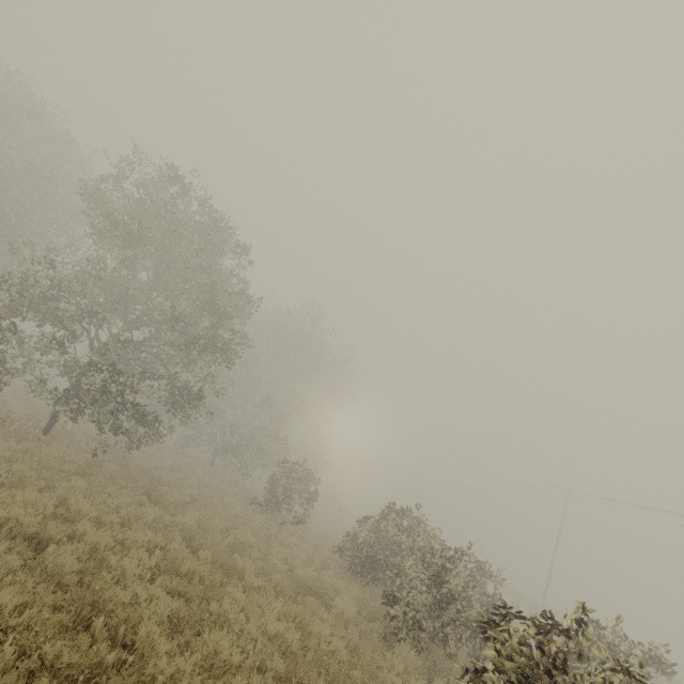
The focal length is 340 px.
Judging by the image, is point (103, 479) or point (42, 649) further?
point (103, 479)

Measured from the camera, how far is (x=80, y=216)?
71.1 feet

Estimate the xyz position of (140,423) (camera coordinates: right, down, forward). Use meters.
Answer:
(-8.48, 3.44, 14.40)

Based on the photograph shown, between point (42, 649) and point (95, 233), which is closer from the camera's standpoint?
point (42, 649)

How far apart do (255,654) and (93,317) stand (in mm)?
11786

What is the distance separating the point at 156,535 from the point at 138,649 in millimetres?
4754

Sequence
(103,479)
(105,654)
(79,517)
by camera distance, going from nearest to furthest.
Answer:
(105,654)
(79,517)
(103,479)

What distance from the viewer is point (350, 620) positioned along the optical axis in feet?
29.4

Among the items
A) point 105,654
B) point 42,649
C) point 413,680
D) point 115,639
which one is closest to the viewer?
point 42,649

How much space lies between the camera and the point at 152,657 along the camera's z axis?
438 centimetres

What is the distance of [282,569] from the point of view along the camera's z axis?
33.9 feet

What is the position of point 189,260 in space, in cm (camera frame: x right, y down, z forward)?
(-635, -341, 1427)

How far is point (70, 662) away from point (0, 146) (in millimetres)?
24974

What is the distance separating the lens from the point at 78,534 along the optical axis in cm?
667

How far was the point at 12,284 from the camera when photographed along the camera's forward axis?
11.5 m

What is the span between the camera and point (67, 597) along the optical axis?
15.2ft

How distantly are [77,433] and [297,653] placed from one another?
14915 mm

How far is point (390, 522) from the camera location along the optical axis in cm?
1312

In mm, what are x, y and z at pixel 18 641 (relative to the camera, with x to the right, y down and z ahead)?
(-3670, 3404, 3883)

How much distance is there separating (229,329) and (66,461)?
22.9 ft

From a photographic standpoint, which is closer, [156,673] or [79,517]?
[156,673]

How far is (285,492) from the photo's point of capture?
20000 millimetres
